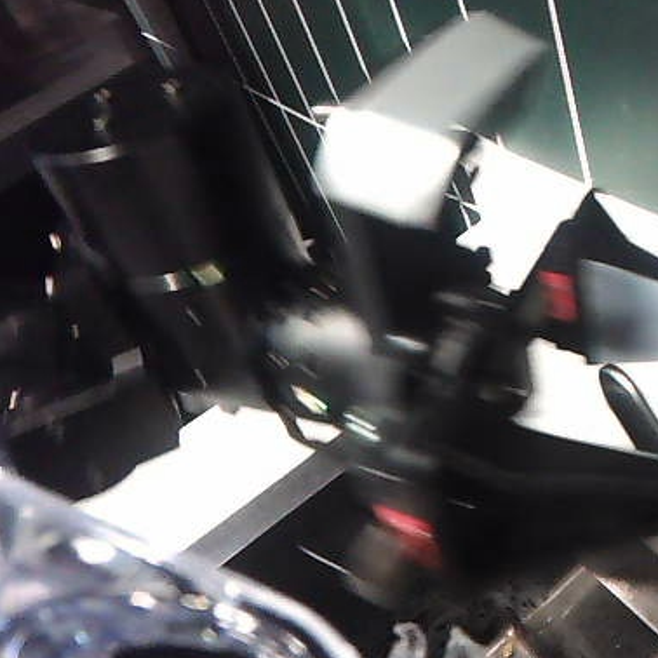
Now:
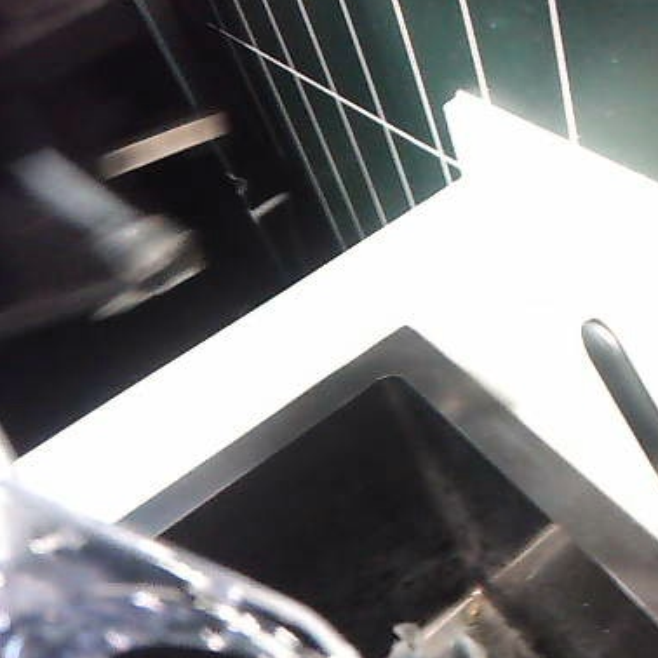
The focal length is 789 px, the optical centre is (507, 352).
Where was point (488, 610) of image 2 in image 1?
[521, 651]
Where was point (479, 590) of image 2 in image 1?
[512, 631]
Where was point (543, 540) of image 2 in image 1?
[572, 581]
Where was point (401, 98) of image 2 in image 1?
hidden
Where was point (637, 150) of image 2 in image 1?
[652, 192]
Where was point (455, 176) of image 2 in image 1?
[474, 220]
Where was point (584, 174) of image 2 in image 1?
hidden
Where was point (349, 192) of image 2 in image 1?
hidden
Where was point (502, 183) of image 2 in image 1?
[520, 226]
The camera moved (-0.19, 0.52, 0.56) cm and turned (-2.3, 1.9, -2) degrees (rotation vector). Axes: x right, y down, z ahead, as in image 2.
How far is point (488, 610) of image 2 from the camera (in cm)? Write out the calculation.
Same point in image 1: (521, 651)
Lens distortion: small
Corrected for the turn = (521, 651) rotated by (2.3, -1.9, 2) degrees = (485, 615)
Shift in y = 615 - 610 = 5 px, too small to triangulate
Depth by eye ≈ 52.1 cm
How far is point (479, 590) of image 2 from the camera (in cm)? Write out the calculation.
Same point in image 1: (512, 631)
Lens distortion: small
Corrected for the turn = (512, 631) rotated by (2.3, -1.9, 2) degrees = (477, 596)
Shift in y = 596 - 590 = 6 px, too small to triangulate
Depth by eye ≈ 52.5 cm
